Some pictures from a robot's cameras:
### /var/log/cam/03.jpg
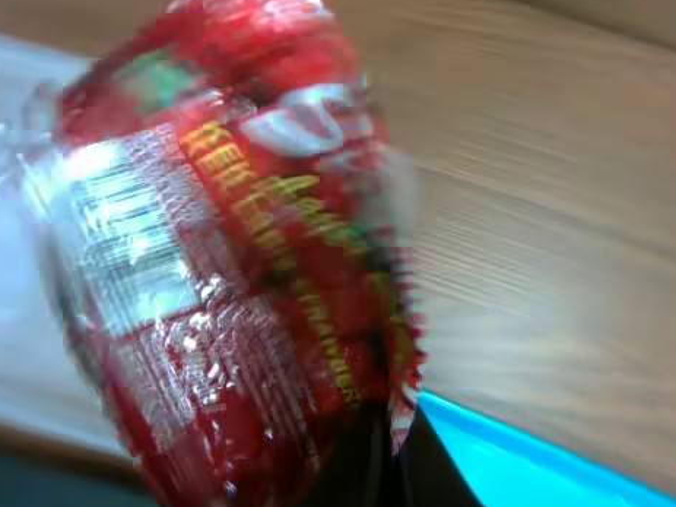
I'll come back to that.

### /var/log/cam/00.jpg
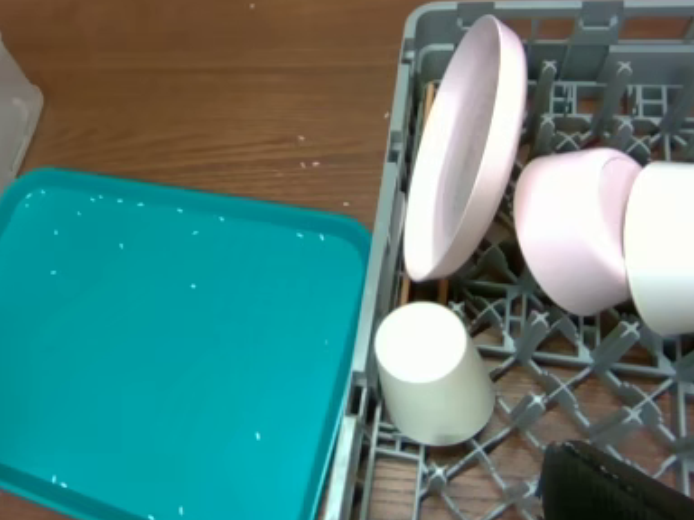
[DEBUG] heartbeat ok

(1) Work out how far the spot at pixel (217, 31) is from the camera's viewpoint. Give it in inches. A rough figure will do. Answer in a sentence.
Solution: The estimated depth of the spot at pixel (217, 31) from the camera is 27 inches.
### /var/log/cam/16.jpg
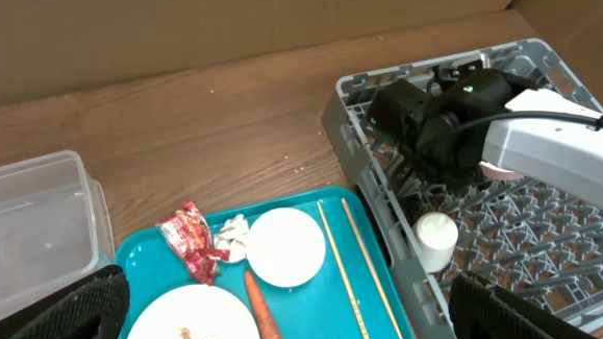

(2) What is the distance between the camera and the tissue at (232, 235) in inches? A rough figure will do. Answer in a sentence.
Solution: Along the camera's viewing axis, the tissue at (232, 235) is 21 inches out.
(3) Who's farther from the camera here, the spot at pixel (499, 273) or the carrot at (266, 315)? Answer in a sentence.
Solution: Comparing how far the spot at pixel (499, 273) and the carrot at (266, 315) are from the camera, the farther is the spot at pixel (499, 273).
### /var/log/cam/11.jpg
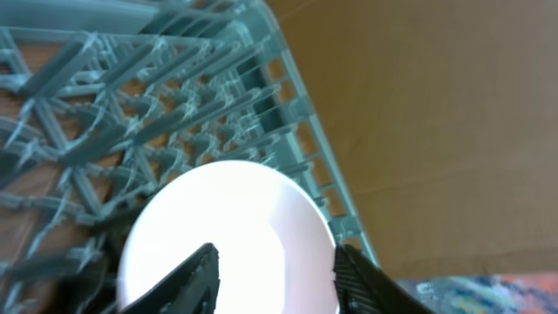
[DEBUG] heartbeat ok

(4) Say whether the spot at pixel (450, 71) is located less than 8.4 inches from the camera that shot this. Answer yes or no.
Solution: No.
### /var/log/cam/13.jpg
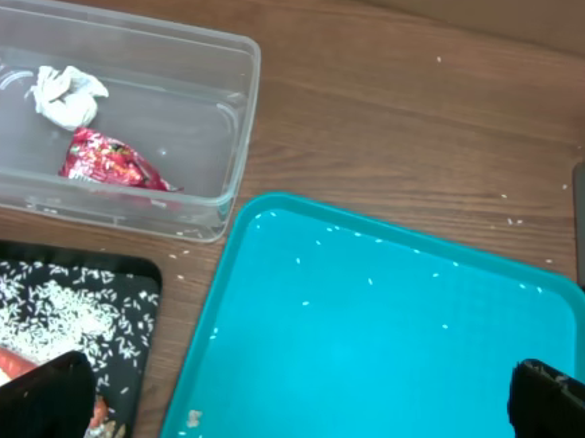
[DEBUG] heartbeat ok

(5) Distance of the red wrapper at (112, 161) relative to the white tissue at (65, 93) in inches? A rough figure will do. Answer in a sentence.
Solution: Taking depth into account, the white tissue at (65, 93) and the red wrapper at (112, 161) are 4 inches apart.
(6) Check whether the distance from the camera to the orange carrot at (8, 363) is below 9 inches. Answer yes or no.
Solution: No.
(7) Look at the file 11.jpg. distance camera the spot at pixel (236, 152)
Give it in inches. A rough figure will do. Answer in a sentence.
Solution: The scene depth at the spot at pixel (236, 152) is 14 inches.
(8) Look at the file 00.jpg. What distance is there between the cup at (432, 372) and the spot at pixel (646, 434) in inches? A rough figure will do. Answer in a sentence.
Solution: The estimated distance from the spot at pixel (646, 434) to the cup at (432, 372) is 7 inches.
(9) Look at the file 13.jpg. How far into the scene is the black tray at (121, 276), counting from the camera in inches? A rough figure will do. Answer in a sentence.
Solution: In camera coordinates, the black tray at (121, 276) has a depth of 18 inches.
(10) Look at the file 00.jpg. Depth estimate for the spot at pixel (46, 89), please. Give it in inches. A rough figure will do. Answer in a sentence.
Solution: The camera is separated from the spot at pixel (46, 89) by 26 inches.
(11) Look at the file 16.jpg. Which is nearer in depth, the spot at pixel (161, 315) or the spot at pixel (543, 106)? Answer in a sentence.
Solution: For the spot at pixel (161, 315) versus the spot at pixel (543, 106), closer to the camera is the spot at pixel (543, 106).
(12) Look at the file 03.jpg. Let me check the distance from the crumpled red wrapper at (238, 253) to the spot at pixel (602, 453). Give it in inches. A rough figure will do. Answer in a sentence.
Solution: A string stretched from the crumpled red wrapper at (238, 253) to the spot at pixel (602, 453) would measure 12 inches.
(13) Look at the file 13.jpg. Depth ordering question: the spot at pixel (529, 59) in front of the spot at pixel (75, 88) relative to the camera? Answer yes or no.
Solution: No.
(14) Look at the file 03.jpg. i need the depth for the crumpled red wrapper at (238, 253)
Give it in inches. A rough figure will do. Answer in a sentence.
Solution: Along the camera's viewing axis, the crumpled red wrapper at (238, 253) is 4 inches out.
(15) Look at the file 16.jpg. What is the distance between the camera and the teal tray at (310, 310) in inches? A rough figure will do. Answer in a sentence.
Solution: Along the camera's viewing axis, the teal tray at (310, 310) is 21 inches out.
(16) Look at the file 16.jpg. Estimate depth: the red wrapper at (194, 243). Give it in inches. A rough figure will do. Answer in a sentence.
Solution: The camera's distance to the red wrapper at (194, 243) comes out to 20 inches.
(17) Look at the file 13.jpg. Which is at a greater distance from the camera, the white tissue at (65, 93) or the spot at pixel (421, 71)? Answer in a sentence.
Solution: Of the white tissue at (65, 93) and the spot at pixel (421, 71), the more distant from the viewpoint is the spot at pixel (421, 71).
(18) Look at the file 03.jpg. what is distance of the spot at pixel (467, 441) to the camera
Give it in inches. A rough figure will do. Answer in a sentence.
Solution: The spot at pixel (467, 441) is at a depth of 12 inches.
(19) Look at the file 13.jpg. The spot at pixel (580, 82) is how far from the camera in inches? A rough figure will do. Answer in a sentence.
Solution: The z-distance from the camera to the spot at pixel (580, 82) is 24 inches.
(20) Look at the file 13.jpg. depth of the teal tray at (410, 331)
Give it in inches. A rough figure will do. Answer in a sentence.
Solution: Along the camera's viewing axis, the teal tray at (410, 331) is 18 inches out.
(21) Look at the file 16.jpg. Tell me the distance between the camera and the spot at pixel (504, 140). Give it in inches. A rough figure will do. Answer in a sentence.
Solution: From the lens, the spot at pixel (504, 140) is about 12 inches away.
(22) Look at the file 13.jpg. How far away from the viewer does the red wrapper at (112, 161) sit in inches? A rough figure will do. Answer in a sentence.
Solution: From the lens, the red wrapper at (112, 161) is about 18 inches away.
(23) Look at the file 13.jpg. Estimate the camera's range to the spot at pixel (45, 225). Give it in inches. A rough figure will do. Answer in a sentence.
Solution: The spot at pixel (45, 225) lies at roughly 18 inches from the camera.
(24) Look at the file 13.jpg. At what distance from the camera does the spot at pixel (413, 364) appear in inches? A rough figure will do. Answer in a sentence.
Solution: From where the picture was taken, the spot at pixel (413, 364) is about 17 inches away.
